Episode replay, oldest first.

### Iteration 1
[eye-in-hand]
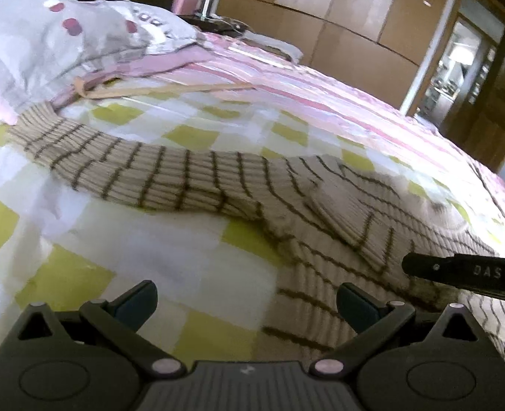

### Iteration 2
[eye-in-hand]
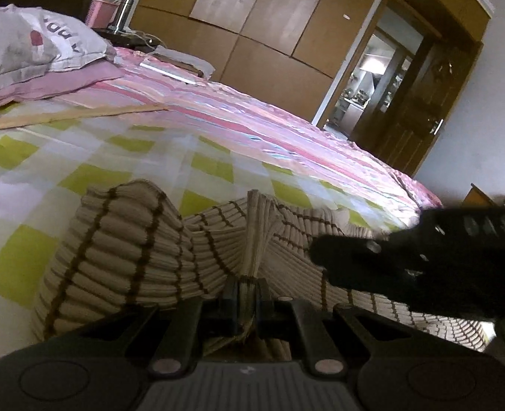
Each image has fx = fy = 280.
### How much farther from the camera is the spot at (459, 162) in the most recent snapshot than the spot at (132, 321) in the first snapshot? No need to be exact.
1822 mm

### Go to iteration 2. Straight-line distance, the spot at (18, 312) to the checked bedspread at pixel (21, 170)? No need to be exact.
Around 145 mm


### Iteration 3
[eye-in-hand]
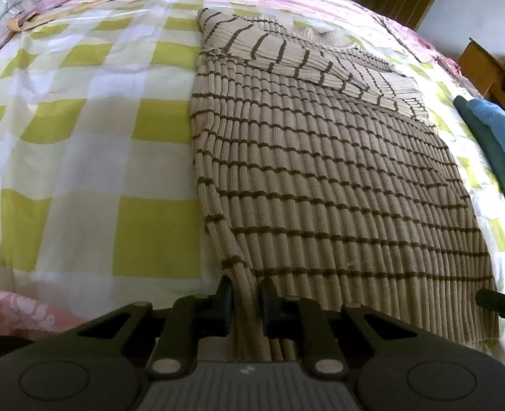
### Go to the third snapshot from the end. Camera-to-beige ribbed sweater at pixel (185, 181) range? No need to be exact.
Around 216 mm

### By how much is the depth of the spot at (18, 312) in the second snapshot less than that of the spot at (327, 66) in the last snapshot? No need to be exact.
205 mm

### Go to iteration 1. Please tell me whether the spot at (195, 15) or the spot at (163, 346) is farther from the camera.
The spot at (195, 15)

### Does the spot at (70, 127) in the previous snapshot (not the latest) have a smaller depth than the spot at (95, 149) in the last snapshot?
No

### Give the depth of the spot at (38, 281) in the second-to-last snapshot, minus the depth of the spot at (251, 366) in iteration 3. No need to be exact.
60 mm

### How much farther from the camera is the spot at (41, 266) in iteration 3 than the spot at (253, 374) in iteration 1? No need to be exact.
77 mm

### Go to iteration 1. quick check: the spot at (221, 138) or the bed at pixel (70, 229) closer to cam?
The bed at pixel (70, 229)

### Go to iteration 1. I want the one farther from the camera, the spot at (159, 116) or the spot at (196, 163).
The spot at (159, 116)

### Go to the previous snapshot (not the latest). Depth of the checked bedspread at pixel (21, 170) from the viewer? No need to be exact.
Around 180 mm

